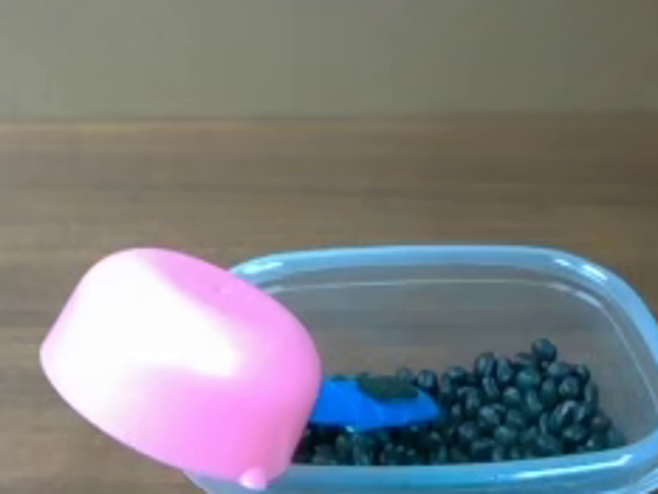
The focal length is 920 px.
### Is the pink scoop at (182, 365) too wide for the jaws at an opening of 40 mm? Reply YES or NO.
YES

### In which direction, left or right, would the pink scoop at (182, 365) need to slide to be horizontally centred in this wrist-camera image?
right

